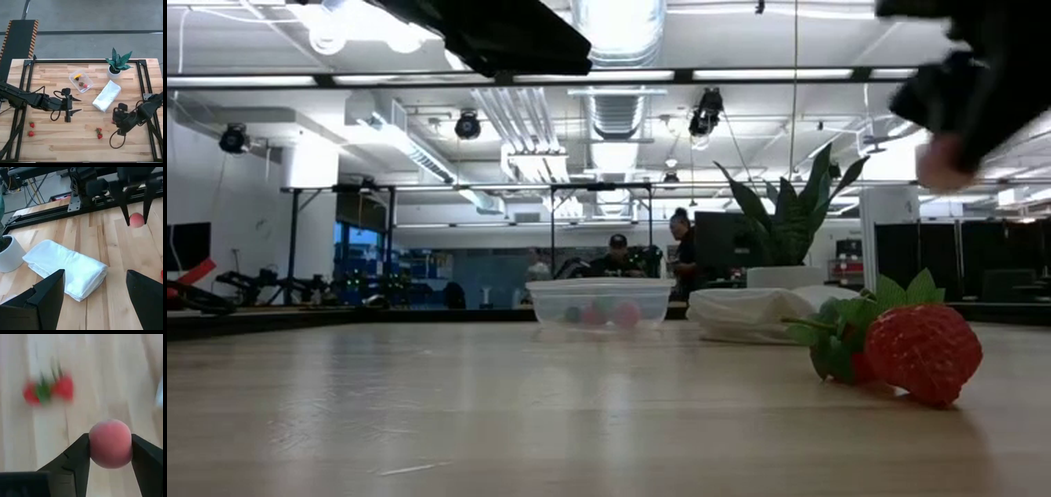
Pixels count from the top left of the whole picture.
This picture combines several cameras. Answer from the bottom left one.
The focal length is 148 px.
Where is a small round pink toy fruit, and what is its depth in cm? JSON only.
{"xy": [110, 444], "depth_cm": 8.8}
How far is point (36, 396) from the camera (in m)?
0.185
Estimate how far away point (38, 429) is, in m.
0.201
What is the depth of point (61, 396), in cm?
20.2
